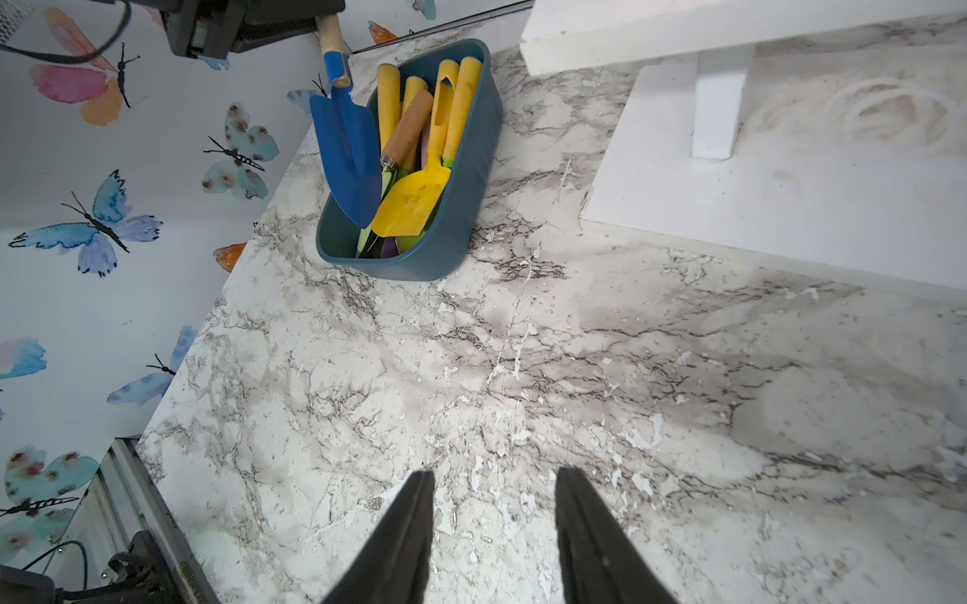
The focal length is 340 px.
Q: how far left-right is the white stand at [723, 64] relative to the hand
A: Estimate: 5.1 inches to the right.
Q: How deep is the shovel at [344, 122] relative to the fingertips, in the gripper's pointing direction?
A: Approx. 8.8 inches.
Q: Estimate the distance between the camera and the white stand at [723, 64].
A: It's roughly 7.3 inches from the lens.
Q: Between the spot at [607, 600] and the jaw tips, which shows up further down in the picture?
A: In the picture, the spot at [607, 600] appears further down.
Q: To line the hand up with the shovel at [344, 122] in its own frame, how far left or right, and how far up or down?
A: The gripper should go 4.3 inches to the left and 3.4 inches up.
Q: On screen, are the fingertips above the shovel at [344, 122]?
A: No.
